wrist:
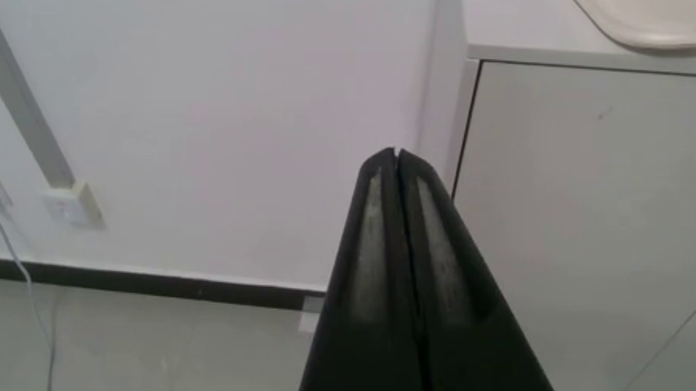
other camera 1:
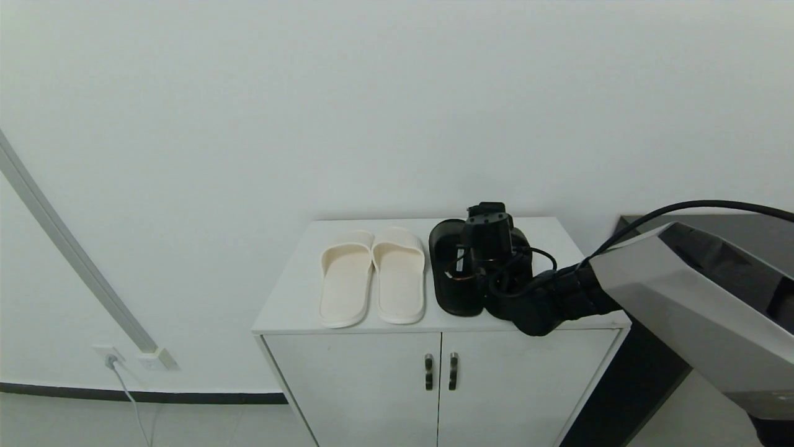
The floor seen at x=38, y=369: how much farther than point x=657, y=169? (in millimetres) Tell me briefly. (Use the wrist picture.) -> About 456 millimeters.
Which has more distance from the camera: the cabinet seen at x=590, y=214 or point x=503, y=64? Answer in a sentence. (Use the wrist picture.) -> It would be the cabinet seen at x=590, y=214.
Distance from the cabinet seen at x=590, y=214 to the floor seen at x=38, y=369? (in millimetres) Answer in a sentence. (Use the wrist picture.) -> That's roughly 755 millimeters.
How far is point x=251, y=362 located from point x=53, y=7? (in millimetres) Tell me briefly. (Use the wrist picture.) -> 500 millimeters
